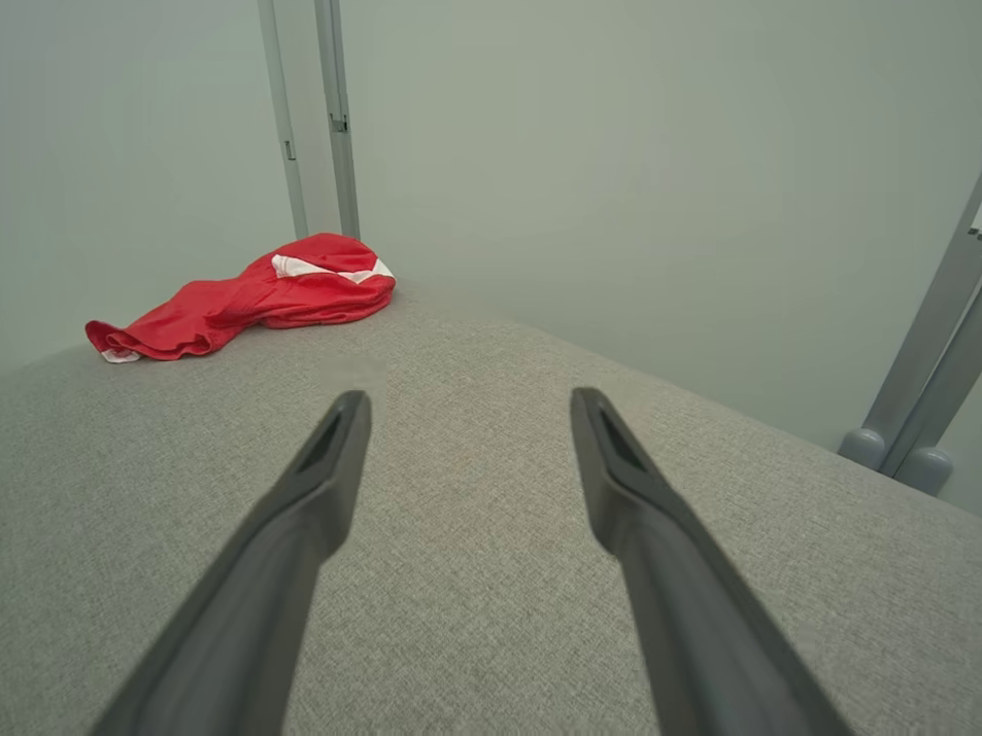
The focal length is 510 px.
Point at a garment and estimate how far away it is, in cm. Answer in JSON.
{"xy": [322, 281], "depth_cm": 46.7}
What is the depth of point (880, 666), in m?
0.193
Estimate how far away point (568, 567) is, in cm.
22.9
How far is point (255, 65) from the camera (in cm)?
75.0
